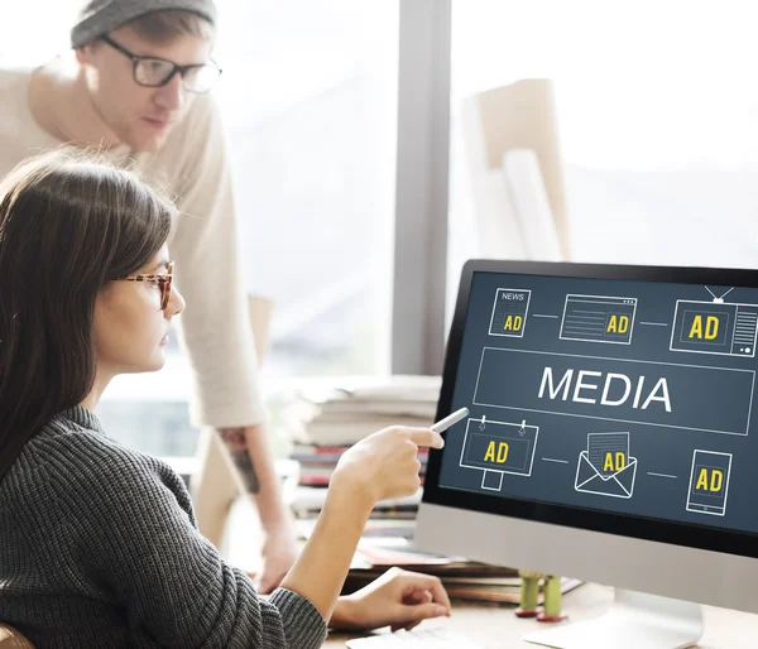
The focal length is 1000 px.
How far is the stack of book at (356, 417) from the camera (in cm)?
188.4
